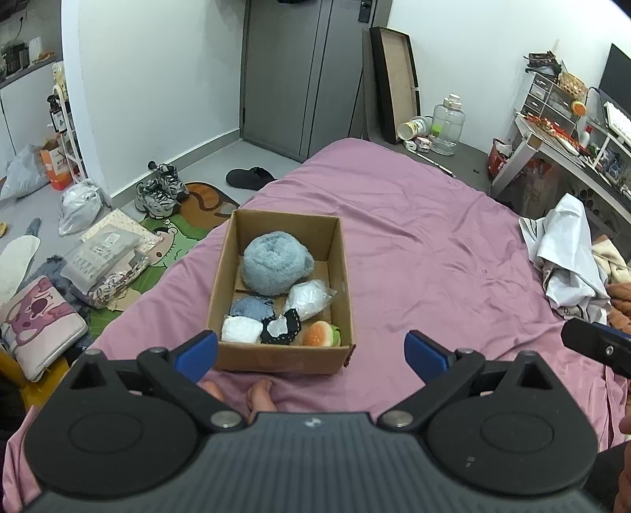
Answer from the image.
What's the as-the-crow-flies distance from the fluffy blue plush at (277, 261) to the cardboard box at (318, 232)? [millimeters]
88 mm

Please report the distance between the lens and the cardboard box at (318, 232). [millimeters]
425 mm

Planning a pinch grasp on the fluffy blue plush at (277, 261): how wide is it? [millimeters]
94 mm

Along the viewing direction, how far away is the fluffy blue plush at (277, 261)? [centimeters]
37 cm

